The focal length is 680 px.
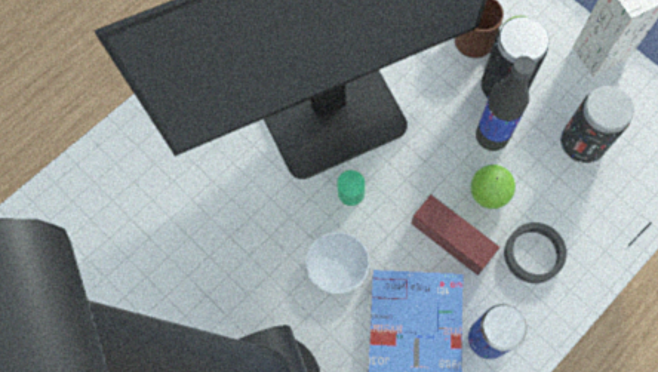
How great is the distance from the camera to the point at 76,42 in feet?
7.759

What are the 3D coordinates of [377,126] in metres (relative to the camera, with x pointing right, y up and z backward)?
(0.084, 0.099, -1.160)

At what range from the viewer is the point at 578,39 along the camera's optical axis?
3.874 ft

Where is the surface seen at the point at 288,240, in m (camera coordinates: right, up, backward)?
(-0.064, -0.090, -1.105)

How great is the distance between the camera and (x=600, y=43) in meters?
1.125

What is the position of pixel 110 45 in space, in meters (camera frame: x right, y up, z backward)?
(-0.236, 0.152, -0.772)

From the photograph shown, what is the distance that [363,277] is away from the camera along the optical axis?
1.049 metres

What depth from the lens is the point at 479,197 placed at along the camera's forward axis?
3.513ft

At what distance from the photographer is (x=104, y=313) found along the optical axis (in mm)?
455

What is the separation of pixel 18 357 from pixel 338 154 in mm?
828

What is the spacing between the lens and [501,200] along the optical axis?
3.483ft

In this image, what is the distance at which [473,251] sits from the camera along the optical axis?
3.404 ft

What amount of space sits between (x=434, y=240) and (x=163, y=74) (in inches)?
19.27

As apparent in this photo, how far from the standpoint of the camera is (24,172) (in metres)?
2.206
